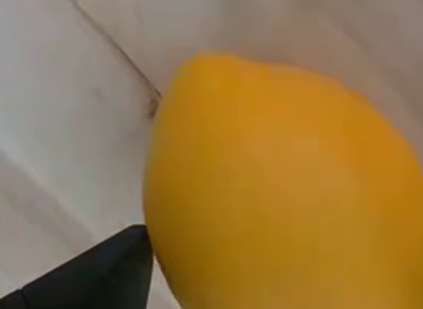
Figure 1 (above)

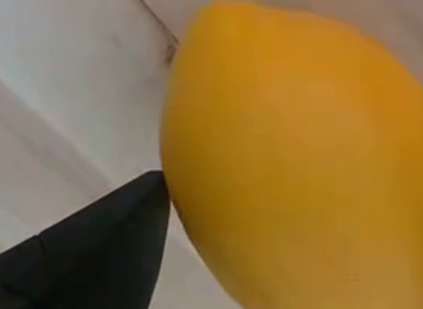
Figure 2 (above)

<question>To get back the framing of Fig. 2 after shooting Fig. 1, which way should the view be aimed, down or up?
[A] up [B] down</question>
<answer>[B]</answer>
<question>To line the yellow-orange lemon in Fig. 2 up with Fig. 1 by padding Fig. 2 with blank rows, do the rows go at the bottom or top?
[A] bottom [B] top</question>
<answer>[B]</answer>
